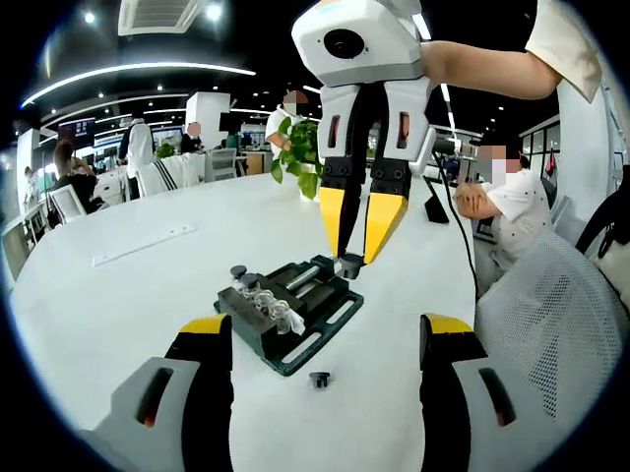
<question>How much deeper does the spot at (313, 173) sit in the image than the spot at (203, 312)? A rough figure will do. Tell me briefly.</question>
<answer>By about 42 cm.</answer>
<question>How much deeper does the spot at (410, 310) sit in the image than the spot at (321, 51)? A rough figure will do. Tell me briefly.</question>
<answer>By about 16 cm.</answer>
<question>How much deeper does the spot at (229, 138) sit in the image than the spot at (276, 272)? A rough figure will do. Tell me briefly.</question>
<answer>By about 300 cm.</answer>
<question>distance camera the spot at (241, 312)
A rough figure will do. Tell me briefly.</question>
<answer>Roughly 18 cm.</answer>
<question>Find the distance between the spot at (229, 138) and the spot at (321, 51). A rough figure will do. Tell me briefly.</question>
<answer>roughly 397 cm</answer>
